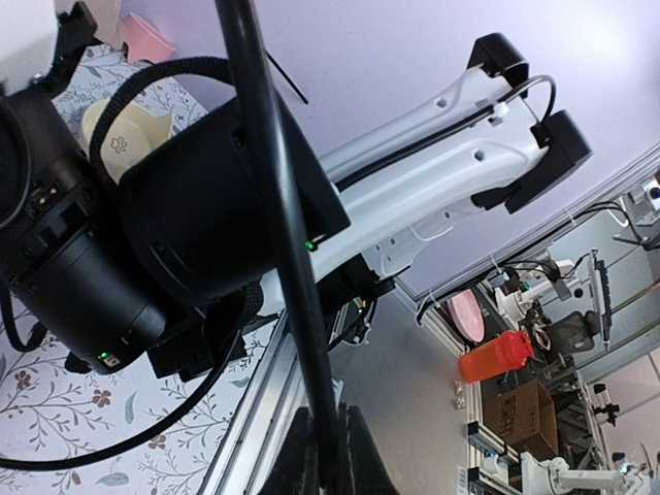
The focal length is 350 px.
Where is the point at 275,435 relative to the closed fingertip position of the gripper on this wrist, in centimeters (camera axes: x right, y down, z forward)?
(-5.7, 16.4, 25.8)

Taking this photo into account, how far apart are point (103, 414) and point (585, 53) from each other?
2.654 feet

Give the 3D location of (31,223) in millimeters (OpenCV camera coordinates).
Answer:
(-92, -6, 82)

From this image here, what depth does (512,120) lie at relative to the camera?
0.155 m

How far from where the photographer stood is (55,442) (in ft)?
0.632

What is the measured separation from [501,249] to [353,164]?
60.1 centimetres

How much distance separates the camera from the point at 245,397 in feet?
1.165

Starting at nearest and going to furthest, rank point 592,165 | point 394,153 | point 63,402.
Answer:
point 394,153 → point 63,402 → point 592,165

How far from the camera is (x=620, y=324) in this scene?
3.536m

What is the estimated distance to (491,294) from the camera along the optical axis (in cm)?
121.2

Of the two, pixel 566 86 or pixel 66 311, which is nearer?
pixel 66 311

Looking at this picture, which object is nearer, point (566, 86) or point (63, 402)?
point (63, 402)

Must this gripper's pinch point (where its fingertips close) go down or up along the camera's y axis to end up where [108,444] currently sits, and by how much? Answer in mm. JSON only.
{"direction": "down", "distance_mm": 120}

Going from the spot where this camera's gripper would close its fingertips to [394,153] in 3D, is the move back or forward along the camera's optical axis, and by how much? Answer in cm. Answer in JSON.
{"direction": "forward", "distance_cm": 6.8}

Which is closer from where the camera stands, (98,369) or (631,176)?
(98,369)

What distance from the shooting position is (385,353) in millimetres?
582

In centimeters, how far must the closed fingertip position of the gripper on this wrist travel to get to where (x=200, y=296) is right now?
5.4

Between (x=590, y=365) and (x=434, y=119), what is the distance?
4.927 metres

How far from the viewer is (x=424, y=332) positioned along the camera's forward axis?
2.378 ft

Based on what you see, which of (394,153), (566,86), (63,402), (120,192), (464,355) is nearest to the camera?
(120,192)

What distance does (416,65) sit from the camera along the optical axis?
20.50 inches

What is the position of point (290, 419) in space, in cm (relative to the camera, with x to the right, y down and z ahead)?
(-4.2, 20.5, 37.3)

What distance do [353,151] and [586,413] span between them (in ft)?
11.412

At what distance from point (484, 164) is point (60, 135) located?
17.9 cm

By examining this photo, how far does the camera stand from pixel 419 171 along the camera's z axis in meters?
0.157

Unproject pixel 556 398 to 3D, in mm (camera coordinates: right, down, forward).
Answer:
(1989, 1350, 2396)

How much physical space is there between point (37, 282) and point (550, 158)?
9.09 inches
